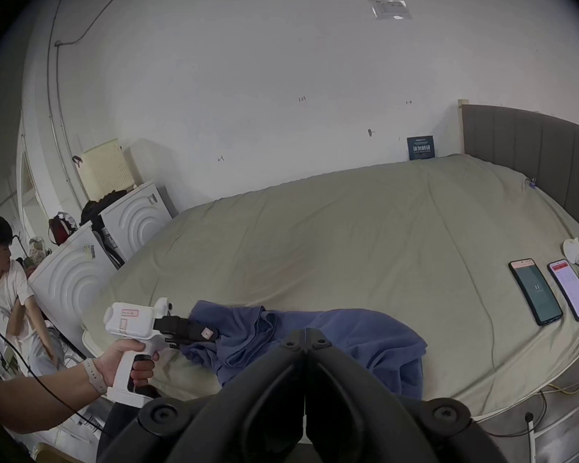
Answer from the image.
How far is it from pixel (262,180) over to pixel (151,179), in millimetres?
around 1066 mm
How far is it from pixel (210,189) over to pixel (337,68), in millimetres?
around 1188 mm
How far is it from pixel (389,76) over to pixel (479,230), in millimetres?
around 1006 mm
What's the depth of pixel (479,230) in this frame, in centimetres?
around 36.3 cm
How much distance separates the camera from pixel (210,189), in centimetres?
around 147.7 cm
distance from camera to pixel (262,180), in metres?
around 1.358 m
